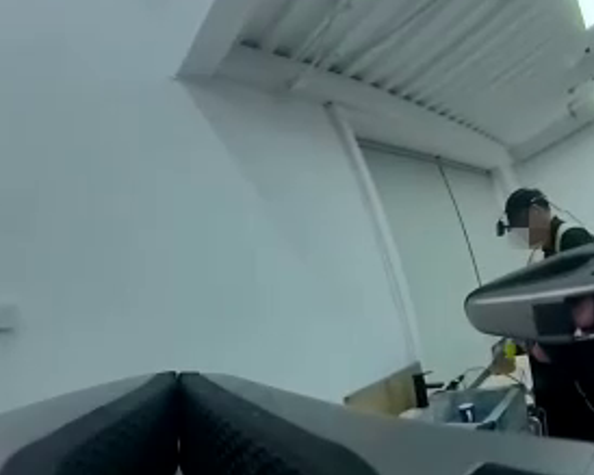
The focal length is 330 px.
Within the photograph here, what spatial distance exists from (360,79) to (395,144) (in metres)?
0.783

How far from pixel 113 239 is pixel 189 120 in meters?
0.793

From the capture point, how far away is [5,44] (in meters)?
1.004

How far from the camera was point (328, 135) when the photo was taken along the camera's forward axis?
7.519 ft

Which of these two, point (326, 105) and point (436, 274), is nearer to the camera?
point (326, 105)

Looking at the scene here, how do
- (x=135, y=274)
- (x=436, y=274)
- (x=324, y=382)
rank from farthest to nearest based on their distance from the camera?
(x=436, y=274), (x=324, y=382), (x=135, y=274)

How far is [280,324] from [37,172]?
127.1cm

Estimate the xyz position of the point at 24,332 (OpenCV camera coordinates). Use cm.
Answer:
(-88.7, 35.5, 82.0)

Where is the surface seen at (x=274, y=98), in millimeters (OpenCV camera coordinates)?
(-113, -914, 2082)

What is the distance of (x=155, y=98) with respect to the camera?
1477 millimetres

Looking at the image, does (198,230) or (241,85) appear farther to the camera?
(241,85)

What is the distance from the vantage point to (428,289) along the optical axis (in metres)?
2.713

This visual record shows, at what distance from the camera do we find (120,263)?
1.122m

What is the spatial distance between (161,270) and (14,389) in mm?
717

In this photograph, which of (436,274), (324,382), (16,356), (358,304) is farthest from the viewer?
(436,274)

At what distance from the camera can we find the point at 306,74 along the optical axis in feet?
7.237

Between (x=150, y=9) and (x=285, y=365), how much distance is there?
2.260m

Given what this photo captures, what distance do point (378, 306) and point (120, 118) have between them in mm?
1769

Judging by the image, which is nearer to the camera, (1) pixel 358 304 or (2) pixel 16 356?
(2) pixel 16 356

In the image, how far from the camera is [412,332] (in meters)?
2.072

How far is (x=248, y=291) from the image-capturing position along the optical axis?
1.470 meters

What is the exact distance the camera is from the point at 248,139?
5.862 feet

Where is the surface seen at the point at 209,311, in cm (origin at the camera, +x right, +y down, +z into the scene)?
(-35.2, 31.4, 131.7)
